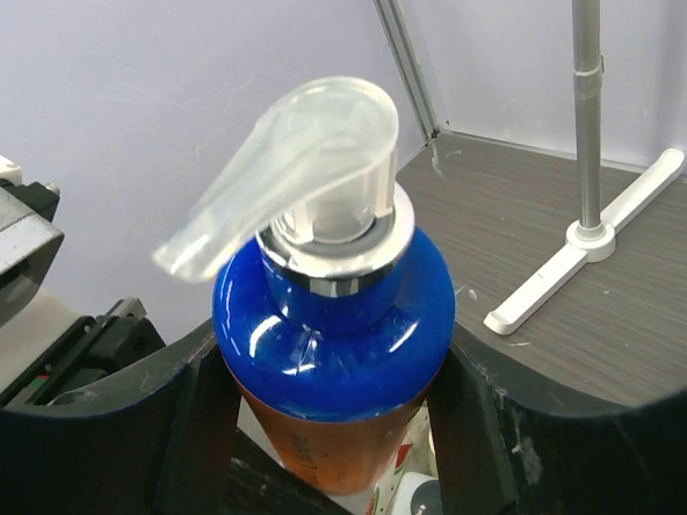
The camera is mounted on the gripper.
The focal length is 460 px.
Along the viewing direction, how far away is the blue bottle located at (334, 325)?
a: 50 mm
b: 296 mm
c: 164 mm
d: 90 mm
d
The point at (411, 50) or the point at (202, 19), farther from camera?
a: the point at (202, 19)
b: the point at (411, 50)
b
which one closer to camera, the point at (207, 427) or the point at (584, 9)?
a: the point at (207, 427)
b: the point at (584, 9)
a
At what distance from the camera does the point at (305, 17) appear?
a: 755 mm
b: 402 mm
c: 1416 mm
a
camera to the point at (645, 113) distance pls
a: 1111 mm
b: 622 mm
b
